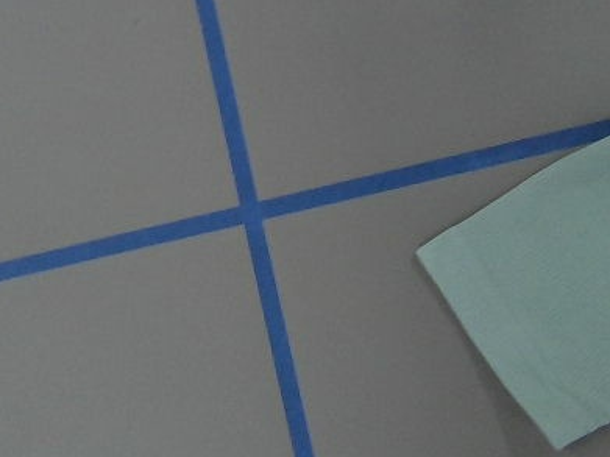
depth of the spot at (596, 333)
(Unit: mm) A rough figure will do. 383
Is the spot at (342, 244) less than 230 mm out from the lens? no
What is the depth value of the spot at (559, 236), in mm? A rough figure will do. 381
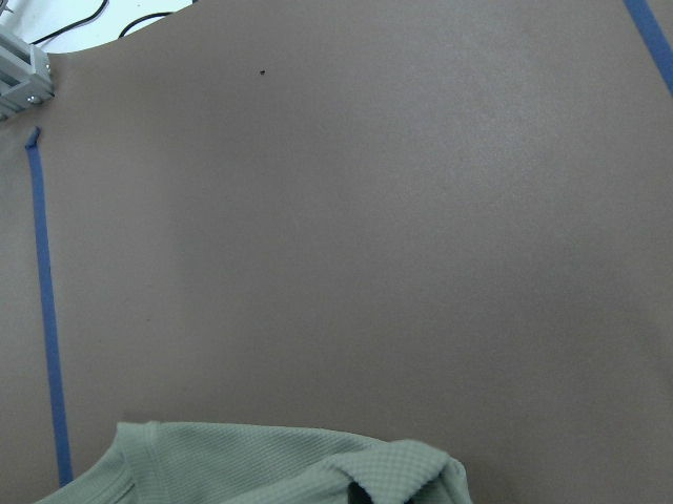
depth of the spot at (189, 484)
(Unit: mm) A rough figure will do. 272
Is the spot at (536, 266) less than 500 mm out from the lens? yes
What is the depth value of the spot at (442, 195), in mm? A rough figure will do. 274
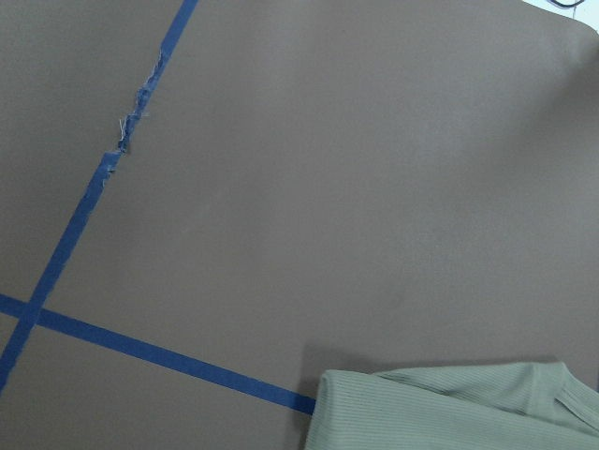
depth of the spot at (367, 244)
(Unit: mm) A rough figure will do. 318
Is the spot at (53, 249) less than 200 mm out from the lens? no
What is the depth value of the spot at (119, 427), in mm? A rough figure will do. 257
